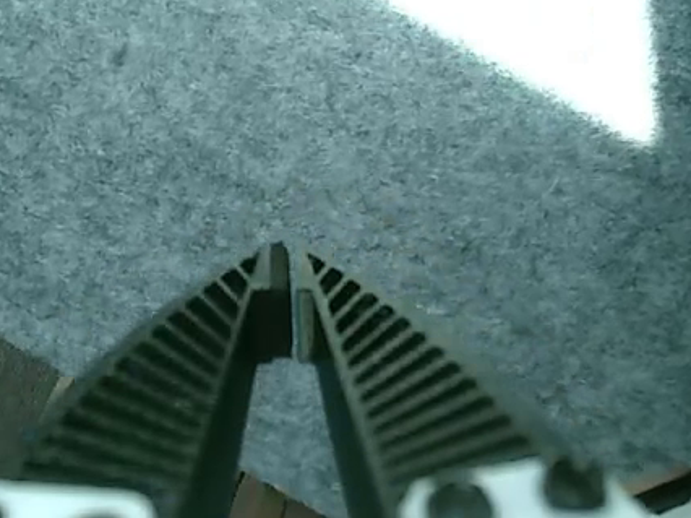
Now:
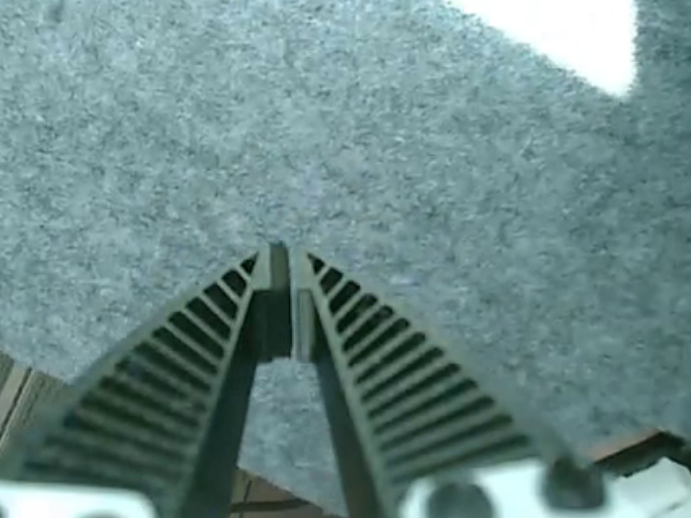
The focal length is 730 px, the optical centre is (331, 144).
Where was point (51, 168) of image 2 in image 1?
[109, 198]
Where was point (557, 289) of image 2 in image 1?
[587, 324]
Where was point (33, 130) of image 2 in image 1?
[94, 163]
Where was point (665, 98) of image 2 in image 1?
[688, 141]
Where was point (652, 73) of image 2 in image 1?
[675, 118]
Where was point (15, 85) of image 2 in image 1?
[80, 122]
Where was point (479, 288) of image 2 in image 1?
[511, 320]
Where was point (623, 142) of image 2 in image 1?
[649, 182]
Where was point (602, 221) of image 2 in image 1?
[630, 258]
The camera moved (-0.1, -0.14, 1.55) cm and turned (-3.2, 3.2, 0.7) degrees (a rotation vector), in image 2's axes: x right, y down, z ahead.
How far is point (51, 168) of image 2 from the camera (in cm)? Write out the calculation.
In image 1: (109, 198)
Lens distortion: small
Corrected for the turn = (109, 198) rotated by (3.2, -3.2, -0.7) degrees = (65, 161)
Parallax in x = 65 - 51 = 14 px
Pixels from centre = 65 - 331 = -266 px
Depth = (focal length × move right - pixels from centre × move ahead) / parallax = (730 × (-0.1) - (-266) × 1.55) / 14 = (-73 - (-412.3)) / 14 = 339.3 / 14 = 24.2 cm
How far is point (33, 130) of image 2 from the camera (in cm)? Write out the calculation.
In image 1: (94, 163)
Lens distortion: small
Corrected for the turn = (94, 163) rotated by (3.2, -3.2, -0.7) degrees = (48, 125)
Parallax in x = 48 - 33 = 15 px
Pixels from centre = 48 - 331 = -283 px
Depth = (focal length × move right - pixels from centre × move ahead) / parallax = (730 × (-0.1) - (-283) × 1.55) / 15 = (-73 - (-438.65)) / 15 = 365.65 / 15 = 24.4 cm
